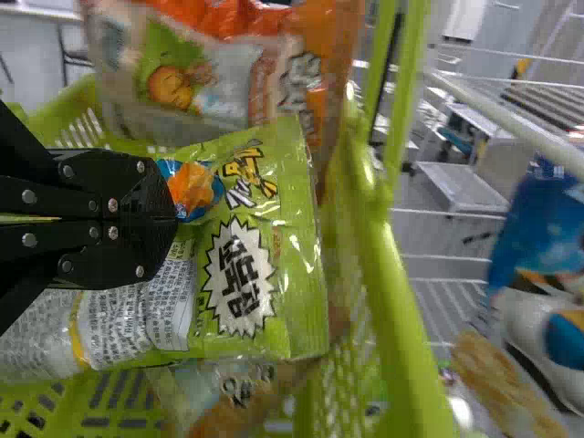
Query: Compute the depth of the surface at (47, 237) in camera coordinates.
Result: I'd say 4.0 in.
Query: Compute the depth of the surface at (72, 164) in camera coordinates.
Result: I'd say 4.5 in.
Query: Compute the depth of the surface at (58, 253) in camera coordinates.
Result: I'd say 4.4 in.
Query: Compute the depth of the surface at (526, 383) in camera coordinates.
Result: I'd say 12.4 in.
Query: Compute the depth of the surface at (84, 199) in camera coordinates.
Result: I'd say 4.6 in.
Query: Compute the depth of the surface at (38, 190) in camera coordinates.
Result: I'd say 3.9 in.
